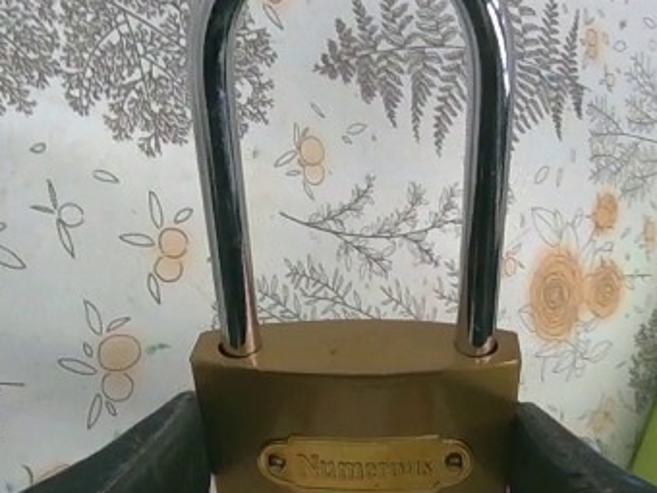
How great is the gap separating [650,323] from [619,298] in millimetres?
36

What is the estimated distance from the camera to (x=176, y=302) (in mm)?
235

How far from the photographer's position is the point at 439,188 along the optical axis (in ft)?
0.998

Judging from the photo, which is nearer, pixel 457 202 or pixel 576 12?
pixel 457 202

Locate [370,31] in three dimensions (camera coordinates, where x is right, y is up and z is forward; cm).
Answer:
(1.5, 7.6, 28.1)

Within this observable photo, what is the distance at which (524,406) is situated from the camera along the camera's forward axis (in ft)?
0.446

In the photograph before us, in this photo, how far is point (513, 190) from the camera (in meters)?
0.332

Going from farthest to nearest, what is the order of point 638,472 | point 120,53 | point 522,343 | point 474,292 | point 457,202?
point 638,472
point 522,343
point 457,202
point 120,53
point 474,292

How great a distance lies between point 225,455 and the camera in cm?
13.7

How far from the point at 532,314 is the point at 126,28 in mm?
211

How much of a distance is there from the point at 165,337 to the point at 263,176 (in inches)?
2.43

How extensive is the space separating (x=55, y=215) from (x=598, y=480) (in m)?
0.165

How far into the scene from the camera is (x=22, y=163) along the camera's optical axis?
208 millimetres

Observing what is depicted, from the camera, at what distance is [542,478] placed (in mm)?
115

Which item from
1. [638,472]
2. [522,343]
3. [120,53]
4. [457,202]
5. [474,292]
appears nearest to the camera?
[474,292]

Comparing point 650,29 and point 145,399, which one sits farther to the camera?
point 650,29

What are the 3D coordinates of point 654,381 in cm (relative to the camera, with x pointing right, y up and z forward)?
(18.3, -7.6, 41.1)

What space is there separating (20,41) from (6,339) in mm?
78

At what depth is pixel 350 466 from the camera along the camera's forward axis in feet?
0.432

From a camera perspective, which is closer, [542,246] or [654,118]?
[542,246]

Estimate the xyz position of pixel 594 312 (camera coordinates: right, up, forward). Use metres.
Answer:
(0.133, -0.033, 0.372)

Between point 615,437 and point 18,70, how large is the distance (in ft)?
1.084

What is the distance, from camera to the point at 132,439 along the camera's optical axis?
0.392 feet
